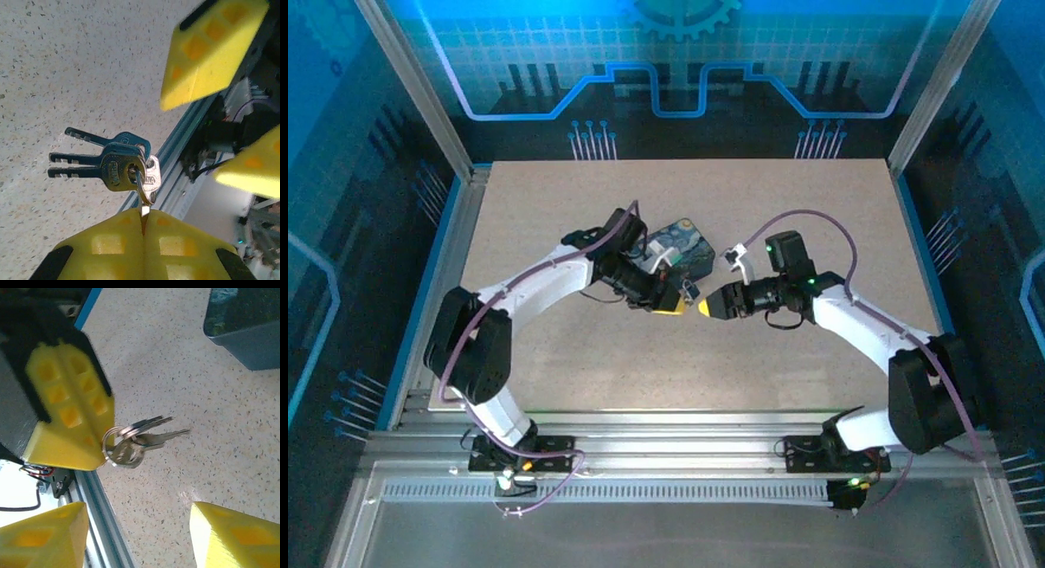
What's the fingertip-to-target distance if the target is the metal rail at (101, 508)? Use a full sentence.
The straight-line distance between the gripper tips and the metal rail at (101, 508) is 28 cm.
